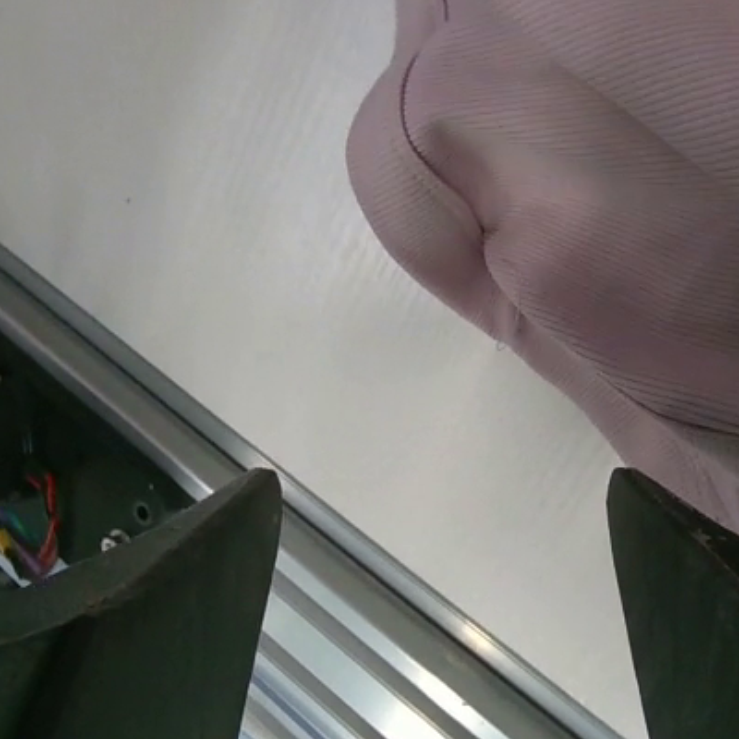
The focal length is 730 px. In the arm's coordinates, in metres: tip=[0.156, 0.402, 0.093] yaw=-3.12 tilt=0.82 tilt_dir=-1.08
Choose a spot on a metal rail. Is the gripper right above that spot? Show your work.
Metal rail: at (351, 566)
Where the gripper would land: (564, 413)
Offset right in the image: about -0.082 m
Offset up in the image: about -0.068 m
Image right, in the arm's axes = (cos(yaw), sin(yaw)) = (cos(-3.12), sin(-3.12)) = (-1.000, -0.022)
Image up, in the arm's axes = (-sin(yaw), cos(yaw)) = (0.022, -1.000)
Move = offset right * image right + offset up * image up = -0.082 * (-1.000, -0.022) + (-0.068) * (0.022, -1.000) = (0.081, 0.070) m
New position = tip + move = (0.156, 0.402) + (0.081, 0.070) = (0.237, 0.472) m
Length of the move = sqrt(0.081^2 + 0.070^2) = 0.107 m
Lined up (within 0.02 m)? 0.107 >= 0.02, so no
